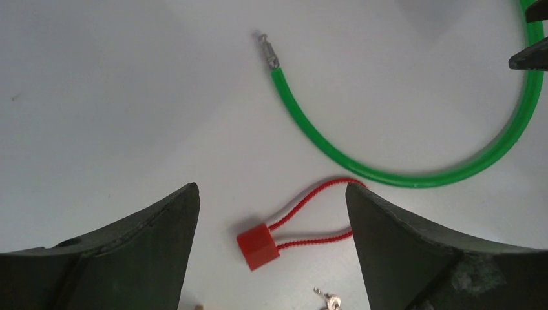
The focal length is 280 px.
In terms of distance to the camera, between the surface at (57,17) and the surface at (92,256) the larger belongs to the surface at (57,17).
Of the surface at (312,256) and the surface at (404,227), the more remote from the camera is the surface at (312,256).
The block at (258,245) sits 9.9 in from the camera.
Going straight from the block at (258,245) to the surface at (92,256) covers 7.9 in.
